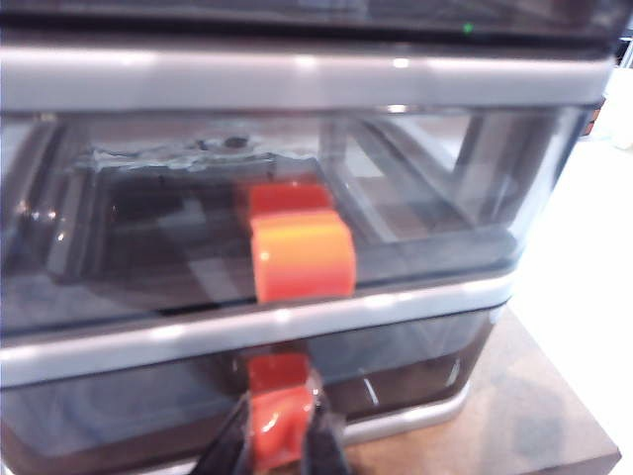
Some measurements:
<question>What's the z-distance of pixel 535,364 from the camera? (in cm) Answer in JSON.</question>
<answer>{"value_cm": 16.5}</answer>
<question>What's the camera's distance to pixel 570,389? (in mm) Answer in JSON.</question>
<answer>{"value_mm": 157}</answer>
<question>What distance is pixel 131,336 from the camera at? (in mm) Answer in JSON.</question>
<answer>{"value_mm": 83}</answer>
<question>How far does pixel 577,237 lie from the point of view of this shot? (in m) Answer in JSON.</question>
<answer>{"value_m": 0.419}</answer>
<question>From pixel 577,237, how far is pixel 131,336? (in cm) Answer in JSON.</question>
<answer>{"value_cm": 43.1}</answer>
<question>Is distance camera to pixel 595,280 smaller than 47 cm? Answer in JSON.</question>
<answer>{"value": true}</answer>
